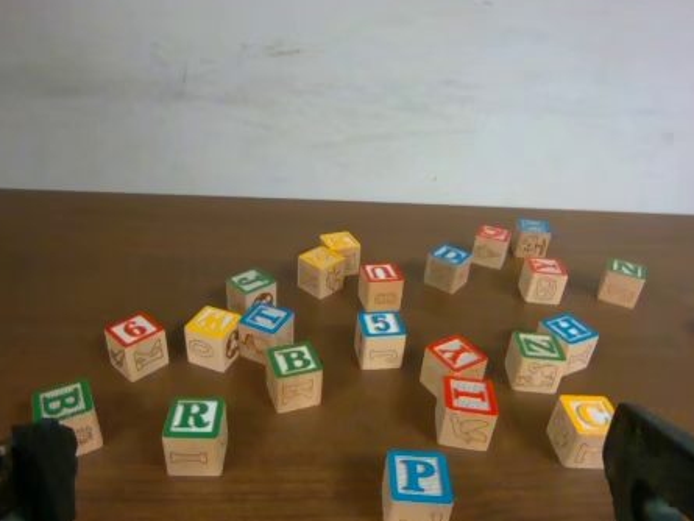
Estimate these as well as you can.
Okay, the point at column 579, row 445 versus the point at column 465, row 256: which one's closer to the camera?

The point at column 579, row 445.

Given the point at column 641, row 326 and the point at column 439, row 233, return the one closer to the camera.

The point at column 641, row 326.

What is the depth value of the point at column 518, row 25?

Approx. 53.6 centimetres.

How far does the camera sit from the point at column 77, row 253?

Approx. 48.0 centimetres.

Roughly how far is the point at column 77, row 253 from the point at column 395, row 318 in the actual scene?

Approx. 32.1 centimetres.

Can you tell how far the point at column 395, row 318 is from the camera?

Approx. 36.8 centimetres.

